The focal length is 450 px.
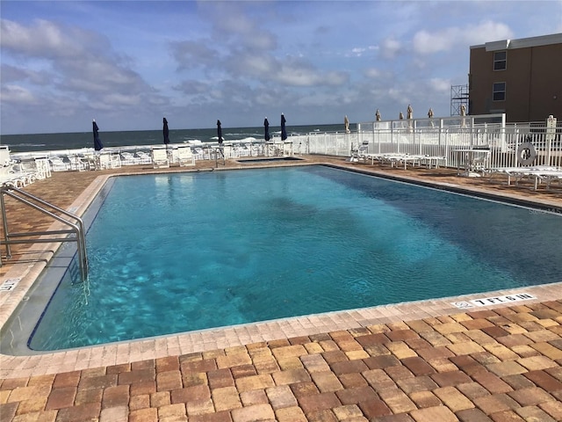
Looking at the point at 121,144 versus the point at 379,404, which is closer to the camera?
the point at 379,404

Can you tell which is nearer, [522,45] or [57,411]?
[57,411]

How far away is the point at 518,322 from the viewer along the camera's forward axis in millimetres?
3312

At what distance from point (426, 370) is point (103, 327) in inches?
114

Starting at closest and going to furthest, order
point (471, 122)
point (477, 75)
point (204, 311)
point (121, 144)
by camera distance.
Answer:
1. point (204, 311)
2. point (471, 122)
3. point (477, 75)
4. point (121, 144)

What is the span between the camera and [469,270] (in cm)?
528

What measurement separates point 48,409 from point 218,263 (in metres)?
3.61

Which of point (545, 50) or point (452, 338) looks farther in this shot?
point (545, 50)

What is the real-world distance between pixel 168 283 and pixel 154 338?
6.72 ft

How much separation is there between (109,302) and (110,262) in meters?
1.46

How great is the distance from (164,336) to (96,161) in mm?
16847

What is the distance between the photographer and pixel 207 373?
108 inches

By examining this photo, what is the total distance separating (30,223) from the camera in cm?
737

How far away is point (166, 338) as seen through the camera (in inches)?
129

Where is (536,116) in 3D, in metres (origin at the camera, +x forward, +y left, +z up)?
(23.98, -13.50, 5.00)

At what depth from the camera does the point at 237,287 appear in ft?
16.8

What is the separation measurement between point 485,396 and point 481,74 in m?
27.7

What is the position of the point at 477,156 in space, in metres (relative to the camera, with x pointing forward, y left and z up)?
(12.24, -5.30, 1.48)

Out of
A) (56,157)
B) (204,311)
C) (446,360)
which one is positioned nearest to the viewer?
(446,360)

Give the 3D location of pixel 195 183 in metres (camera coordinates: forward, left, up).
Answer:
(13.80, 2.61, 0.84)

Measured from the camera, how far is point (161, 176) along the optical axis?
1580 centimetres

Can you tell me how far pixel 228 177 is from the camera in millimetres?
15070

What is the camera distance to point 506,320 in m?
3.35
